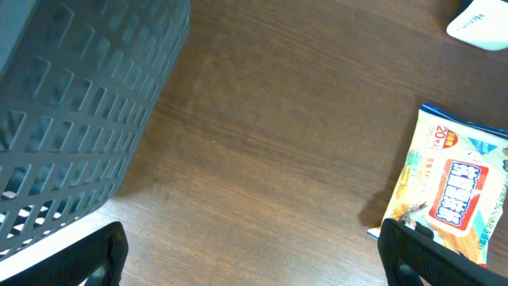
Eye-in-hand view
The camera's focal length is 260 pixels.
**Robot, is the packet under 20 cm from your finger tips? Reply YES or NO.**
NO

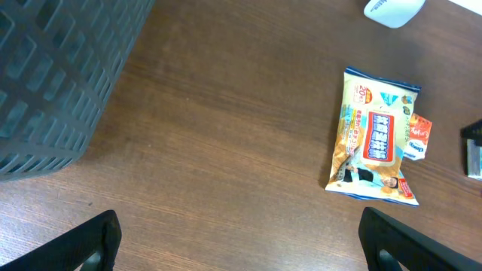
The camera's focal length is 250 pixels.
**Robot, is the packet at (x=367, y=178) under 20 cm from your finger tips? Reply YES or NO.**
NO

